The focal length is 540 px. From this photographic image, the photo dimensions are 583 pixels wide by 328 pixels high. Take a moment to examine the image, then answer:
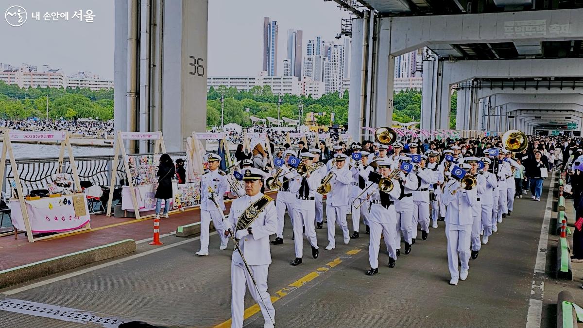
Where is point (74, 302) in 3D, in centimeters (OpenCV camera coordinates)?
(-300, 192, 751)

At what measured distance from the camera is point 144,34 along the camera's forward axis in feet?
60.9

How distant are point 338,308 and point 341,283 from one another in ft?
4.42

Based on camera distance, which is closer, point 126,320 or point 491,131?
point 126,320

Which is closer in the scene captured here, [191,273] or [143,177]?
[191,273]

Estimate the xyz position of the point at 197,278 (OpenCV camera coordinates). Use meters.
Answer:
(-1.55, 1.89, 8.99)

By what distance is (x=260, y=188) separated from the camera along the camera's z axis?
6.76m

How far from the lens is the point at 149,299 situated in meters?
7.73

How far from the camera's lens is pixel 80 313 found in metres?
7.07

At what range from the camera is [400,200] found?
37.0 ft

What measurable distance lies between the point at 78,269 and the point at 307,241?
517cm

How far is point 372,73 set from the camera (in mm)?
29234

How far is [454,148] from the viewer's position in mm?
17188

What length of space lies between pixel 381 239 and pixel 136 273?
6.13 metres

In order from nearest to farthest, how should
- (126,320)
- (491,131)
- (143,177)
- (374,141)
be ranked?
1. (126,320)
2. (143,177)
3. (374,141)
4. (491,131)

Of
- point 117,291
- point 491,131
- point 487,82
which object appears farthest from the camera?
point 491,131

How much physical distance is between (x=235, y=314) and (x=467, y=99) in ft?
170

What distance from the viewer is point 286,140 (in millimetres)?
24141

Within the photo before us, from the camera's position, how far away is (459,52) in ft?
130

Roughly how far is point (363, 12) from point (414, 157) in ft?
60.5

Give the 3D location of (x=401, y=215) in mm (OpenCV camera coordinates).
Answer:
(2271, 1078, 11250)

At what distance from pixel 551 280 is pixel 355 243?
4.17 metres
